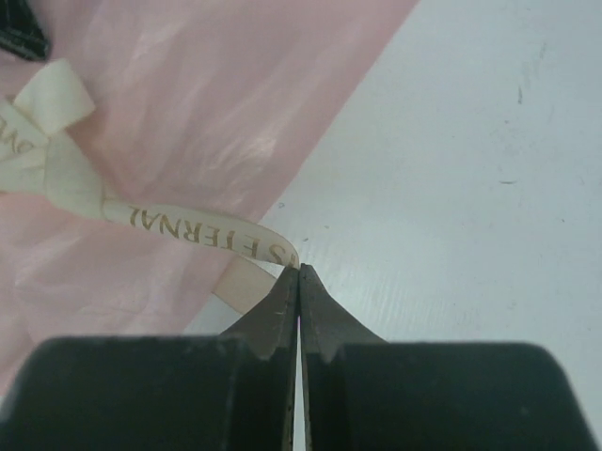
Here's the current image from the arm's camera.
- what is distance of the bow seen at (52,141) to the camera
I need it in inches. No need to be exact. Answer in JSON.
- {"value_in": 7}
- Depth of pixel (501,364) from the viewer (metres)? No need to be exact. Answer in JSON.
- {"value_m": 0.03}
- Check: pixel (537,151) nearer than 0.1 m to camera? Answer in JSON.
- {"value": false}
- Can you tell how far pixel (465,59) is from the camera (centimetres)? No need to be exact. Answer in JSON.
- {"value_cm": 27}
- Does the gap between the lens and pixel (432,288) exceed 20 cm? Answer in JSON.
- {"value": true}
